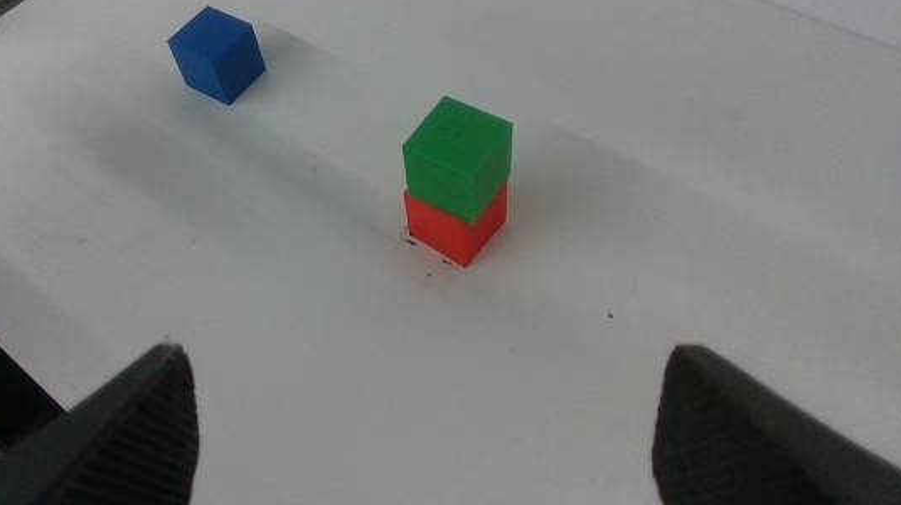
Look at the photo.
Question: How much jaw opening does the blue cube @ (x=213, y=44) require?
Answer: Approx. 6.7 centimetres.

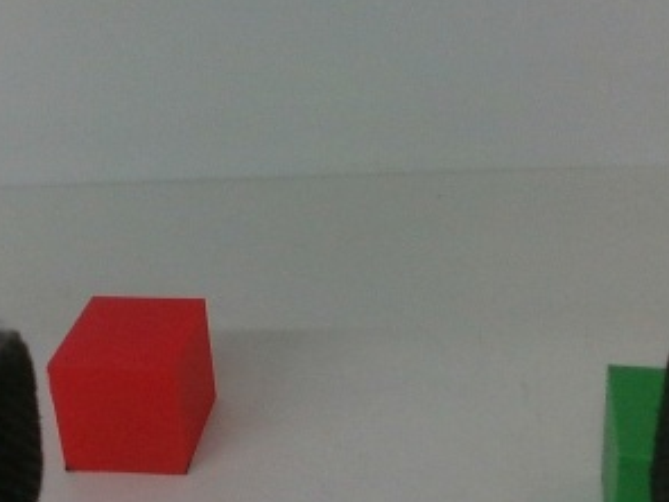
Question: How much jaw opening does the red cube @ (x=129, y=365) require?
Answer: Approx. 6.8 centimetres.

